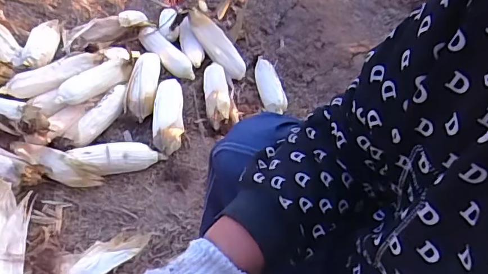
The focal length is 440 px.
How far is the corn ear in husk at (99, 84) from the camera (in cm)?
108.6
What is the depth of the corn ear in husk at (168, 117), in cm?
107.7
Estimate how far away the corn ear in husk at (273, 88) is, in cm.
120.7
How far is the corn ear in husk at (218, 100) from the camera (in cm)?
114.8
